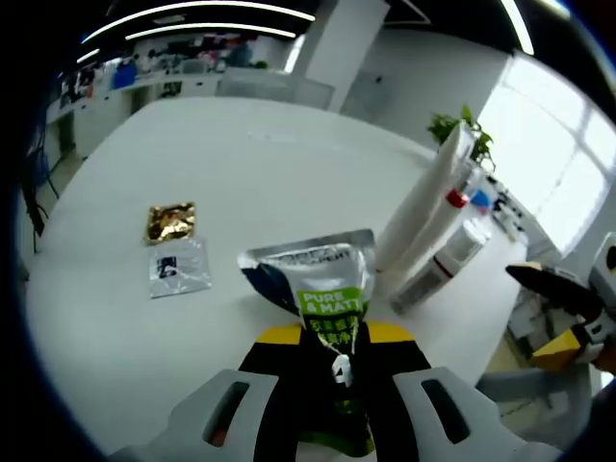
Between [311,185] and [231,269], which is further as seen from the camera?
[311,185]

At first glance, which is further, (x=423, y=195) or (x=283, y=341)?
(x=423, y=195)

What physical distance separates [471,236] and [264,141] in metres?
0.435

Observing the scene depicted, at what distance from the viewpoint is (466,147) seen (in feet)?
0.387

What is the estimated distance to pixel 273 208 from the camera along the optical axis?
0.261m

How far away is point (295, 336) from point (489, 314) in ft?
1.174

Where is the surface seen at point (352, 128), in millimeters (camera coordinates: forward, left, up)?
(795, -110, 470)

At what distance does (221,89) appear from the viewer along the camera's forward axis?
0.740 meters

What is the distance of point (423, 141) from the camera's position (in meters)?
2.121

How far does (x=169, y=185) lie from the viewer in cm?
22.1

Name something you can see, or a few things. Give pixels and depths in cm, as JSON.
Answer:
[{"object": "green sachet", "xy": [332, 303], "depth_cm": 9.7}]

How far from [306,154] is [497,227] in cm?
85.3

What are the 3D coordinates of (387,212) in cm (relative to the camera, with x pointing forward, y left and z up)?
(36.0, -10.9, 4.5)

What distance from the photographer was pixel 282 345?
0.082m

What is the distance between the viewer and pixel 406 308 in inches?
7.82

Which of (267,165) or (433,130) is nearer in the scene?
(267,165)

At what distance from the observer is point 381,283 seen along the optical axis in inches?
9.09

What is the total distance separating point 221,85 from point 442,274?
1.184 m
